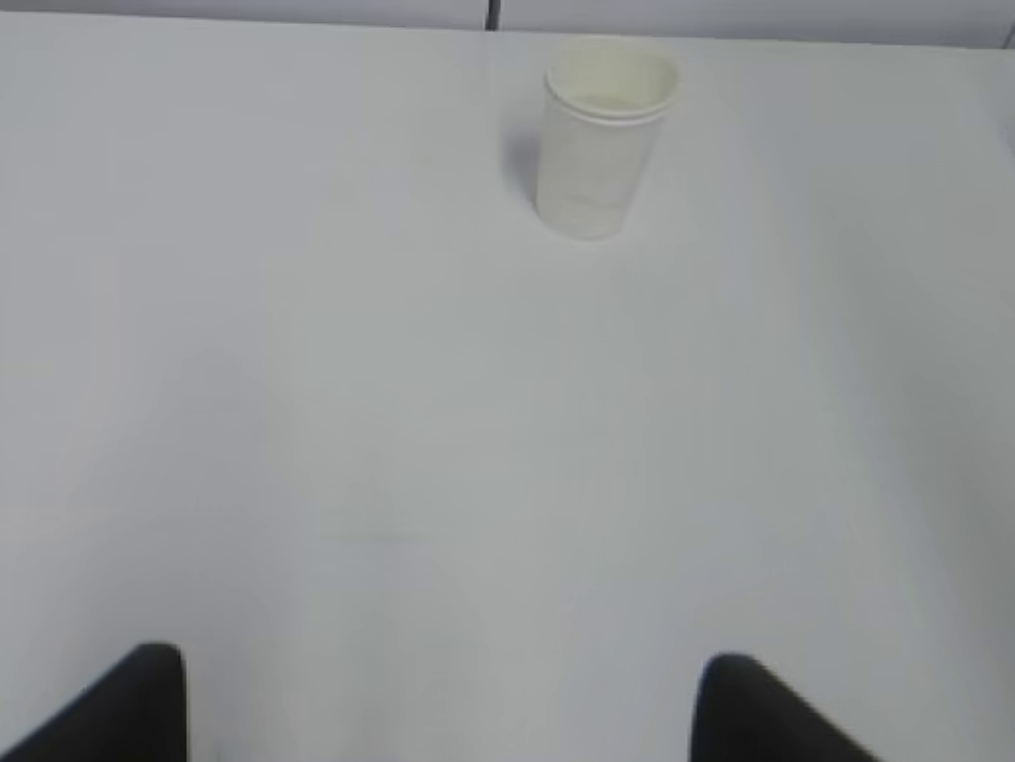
Prompt: What's the grasp width for the cup seen at [609, 87]?
Response: 6.0 centimetres.

